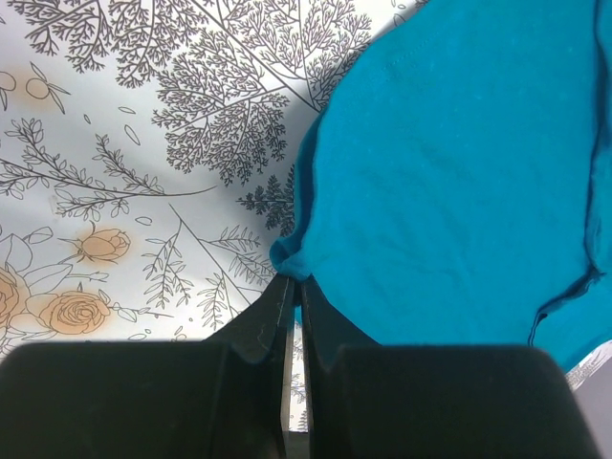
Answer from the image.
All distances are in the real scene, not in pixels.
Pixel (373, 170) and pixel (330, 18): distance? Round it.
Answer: ~0.08 meters
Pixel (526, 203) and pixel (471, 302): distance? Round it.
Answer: ~0.09 meters
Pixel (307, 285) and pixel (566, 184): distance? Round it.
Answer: ~0.28 meters
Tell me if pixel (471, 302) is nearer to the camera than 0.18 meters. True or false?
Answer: false
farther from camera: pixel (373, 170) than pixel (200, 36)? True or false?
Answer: true
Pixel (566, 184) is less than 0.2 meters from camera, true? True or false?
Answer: false
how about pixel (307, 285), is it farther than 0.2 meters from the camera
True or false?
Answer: false
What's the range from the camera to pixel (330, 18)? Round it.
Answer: ~0.16 meters
